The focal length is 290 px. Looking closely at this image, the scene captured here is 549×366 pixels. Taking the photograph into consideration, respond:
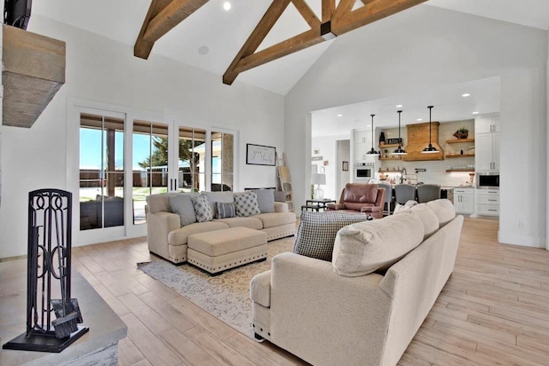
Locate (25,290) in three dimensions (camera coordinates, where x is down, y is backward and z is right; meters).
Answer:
(0.58, -1.55, -1.34)

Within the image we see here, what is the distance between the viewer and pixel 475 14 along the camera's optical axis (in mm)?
4757

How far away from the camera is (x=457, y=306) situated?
242 centimetres

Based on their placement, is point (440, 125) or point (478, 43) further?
point (440, 125)

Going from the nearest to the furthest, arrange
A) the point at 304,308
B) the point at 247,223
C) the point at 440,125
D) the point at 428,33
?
the point at 304,308
the point at 247,223
the point at 428,33
the point at 440,125

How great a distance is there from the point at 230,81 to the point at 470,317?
5.76 metres

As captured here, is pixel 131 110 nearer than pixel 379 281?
No

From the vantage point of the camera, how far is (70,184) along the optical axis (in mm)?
4324

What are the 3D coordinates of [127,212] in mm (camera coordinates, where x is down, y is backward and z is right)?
(511, -4930, -2529)

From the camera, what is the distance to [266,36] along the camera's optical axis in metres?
5.84

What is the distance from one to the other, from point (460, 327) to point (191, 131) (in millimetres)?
5260

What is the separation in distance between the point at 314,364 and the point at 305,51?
6.42 metres

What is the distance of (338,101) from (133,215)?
491cm

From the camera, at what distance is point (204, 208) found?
405 cm

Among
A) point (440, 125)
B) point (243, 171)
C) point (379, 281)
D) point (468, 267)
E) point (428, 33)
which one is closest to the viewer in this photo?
point (379, 281)

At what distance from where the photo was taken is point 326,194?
11.9 m

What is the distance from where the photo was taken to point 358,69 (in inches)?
244

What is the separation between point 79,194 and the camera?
4454mm

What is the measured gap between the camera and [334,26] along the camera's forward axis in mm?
4490

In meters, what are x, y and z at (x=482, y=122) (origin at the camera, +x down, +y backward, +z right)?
(-1.61, -7.50, 5.51)

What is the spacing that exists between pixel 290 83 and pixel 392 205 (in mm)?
4198

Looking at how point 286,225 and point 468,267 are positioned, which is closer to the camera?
point 468,267

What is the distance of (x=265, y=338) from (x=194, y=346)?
1.50ft
